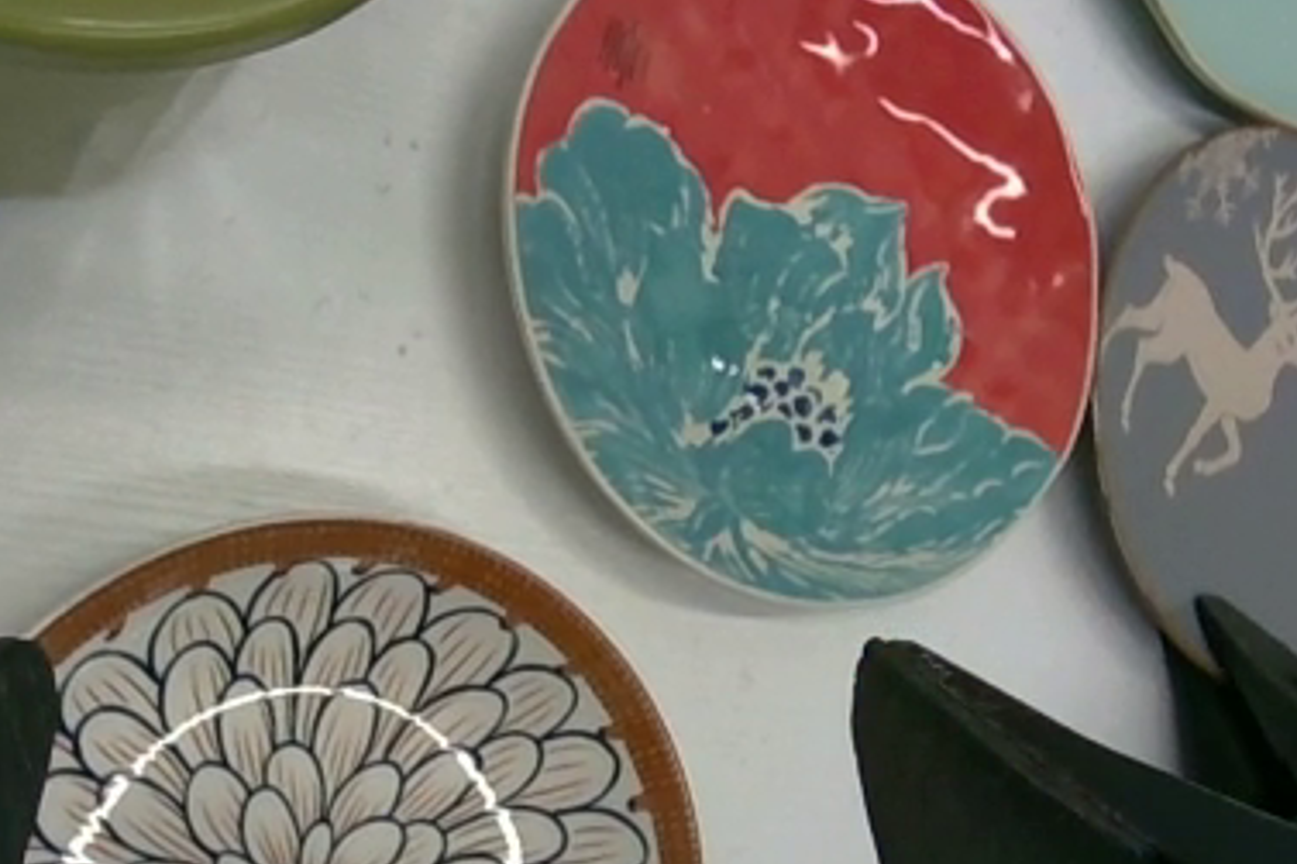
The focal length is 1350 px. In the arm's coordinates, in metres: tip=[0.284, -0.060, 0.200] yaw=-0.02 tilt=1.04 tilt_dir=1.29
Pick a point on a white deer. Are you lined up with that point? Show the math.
White deer: at (1236, 370)
Spot straight below the gripper: (168, 670)
Gap right in the image ≈ 0.385 m
Gap up in the image ≈ 0.106 m
Image right, in the arm's axes = (cos(yaw), sin(yaw)) = (cos(-0.02), sin(-0.02)) = (1.000, -0.020)
Image up, in the arm's axes = (-sin(yaw), cos(yaw)) = (0.020, 1.000)
Move = gap right · image right + gap up · image up = 0.385 · (1.000, -0.020) + 0.106 · (0.020, 1.000) = (0.387, 0.098) m
New position = tip + move = (0.284, -0.060) + (0.387, 0.098) = (0.671, 0.038) m
Distance to move = √(0.387² + 0.098²) = 0.399 m
Lined up (within 0.02 m)? 0.399 ≥ 0.02, so no
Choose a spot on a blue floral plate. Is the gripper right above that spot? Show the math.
Blue floral plate: at (803, 232)
Spot straight below the gripper: (168, 670)
Gap right in the image ≈ 0.188 m
Gap up in the image ≈ 0.131 m
Image right, in the arm's axes = (cos(yaw), sin(yaw)) = (cos(-0.02), sin(-0.02)) = (1.000, -0.020)
Image up, in the arm's axes = (-sin(yaw), cos(yaw)) = (0.020, 1.000)
Move = gap right · image right + gap up · image up = 0.188 · (1.000, -0.020) + 0.131 · (0.020, 1.000) = (0.191, 0.127) m
New position = tip + move = (0.284, -0.060) + (0.191, 0.127) = (0.475, 0.067) m
Distance to move = √(0.191² + 0.127²) = 0.229 m
Lined up (within 0.02 m)? 0.229 ≥ 0.02, so no
